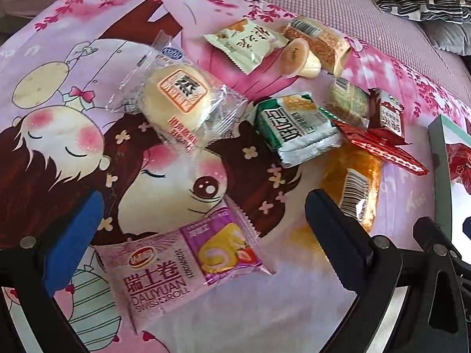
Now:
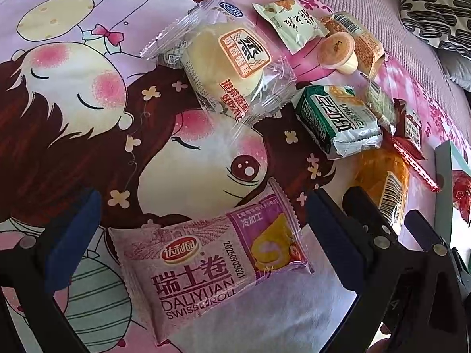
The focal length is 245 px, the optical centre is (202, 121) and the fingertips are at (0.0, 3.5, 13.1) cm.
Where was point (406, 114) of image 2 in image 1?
[381, 102]
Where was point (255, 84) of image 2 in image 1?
[197, 116]
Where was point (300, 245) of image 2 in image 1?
[255, 250]
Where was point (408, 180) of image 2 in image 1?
[379, 172]
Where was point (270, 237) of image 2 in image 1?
[216, 244]
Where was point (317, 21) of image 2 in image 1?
[274, 33]
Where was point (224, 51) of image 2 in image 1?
[165, 94]
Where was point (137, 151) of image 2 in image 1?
[115, 185]
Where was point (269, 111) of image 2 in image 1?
[220, 135]
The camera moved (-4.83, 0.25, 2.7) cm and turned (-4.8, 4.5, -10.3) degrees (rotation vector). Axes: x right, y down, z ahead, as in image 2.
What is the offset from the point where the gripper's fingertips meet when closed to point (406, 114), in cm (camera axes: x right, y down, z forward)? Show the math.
In image 1: (381, 102)
Lens distortion: too large to triangulate
Depth ≈ 20.9 cm
Right of the camera ≈ 23.5 cm
Down from the camera ≈ -0.9 cm
Offset = (right, down, depth) - fingertips = (23.5, -0.9, 20.9) - (0.0, 3.5, 13.1) = (23.5, -4.4, 7.8) cm
Between the fingers? no
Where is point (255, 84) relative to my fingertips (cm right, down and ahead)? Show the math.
In image 1: (197, 116)
Lens distortion: small
With the camera's turn undone = (197, 116) rotated by (4.8, -4.5, 10.3) degrees = (181, 93)
Parallax in x = 181 - 255 = -74 px
Pixels from centre = 181 - 202 = -21 px
Depth = (focal length · move right - pixels from centre · move ahead) / parallax = (245 · (-4.83) - (-21) · 2.7) / (-74) = (-1183.35 - (-56.7)) / (-74) = -1126.65 / (-74) = 15.2 cm
Right of the camera = (x - centre x) · depth / focal length = (255 - 202) · 15.2 / 245 = 3.3 cm
Down from the camera = (y - centre y) · depth / focal length = (84 - 121) · 15.2 / 245 = -2.3 cm
Offset = (right, down, depth) - fingertips = (3.3, -2.3, 15.2) - (0.0, 3.5, 13.1) = (3.3, -5.8, 2.1) cm
Between the fingers? no
